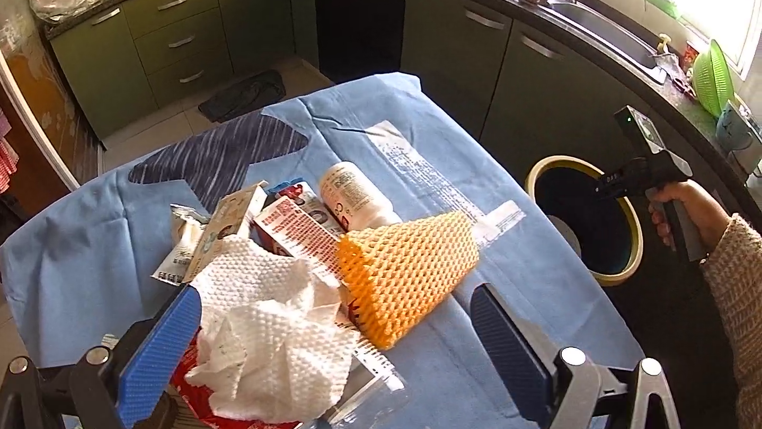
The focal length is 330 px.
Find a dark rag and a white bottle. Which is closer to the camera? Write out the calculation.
Dark rag: at (243, 94), depth ≈ 173.9 cm
White bottle: at (354, 189), depth ≈ 29.3 cm
Comparison: 29.3 < 173.9
Closer to the camera: white bottle
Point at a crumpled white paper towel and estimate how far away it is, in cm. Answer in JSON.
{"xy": [275, 327], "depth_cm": 16.3}
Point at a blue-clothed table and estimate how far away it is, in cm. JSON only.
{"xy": [471, 359], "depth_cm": 23.3}
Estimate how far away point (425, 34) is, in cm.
93.7
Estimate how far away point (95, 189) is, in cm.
33.2
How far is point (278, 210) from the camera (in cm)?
27.3
